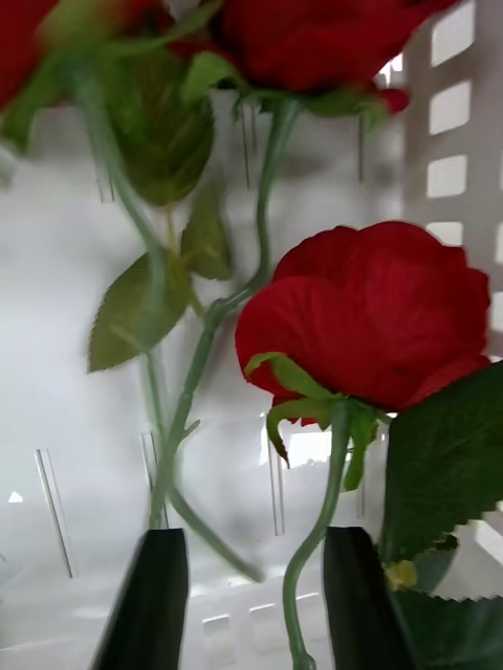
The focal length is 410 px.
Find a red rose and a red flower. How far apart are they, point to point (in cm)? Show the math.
Red rose: at (387, 28), depth ≈ 10.8 cm
Red flower: at (390, 315), depth ≈ 12.2 cm
Difference in the image plane ≈ 7.6 cm
Depth difference = 12.2 - 10.8 = 1.4 cm
Straight-line distance = sqrt(difference in the image plane^2 + depth difference^2) = sqrt(7.6^2 + 1.4^2) = 7.7 cm
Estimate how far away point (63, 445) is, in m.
0.187
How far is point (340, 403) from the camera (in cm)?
13.6
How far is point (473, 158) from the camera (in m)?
0.141
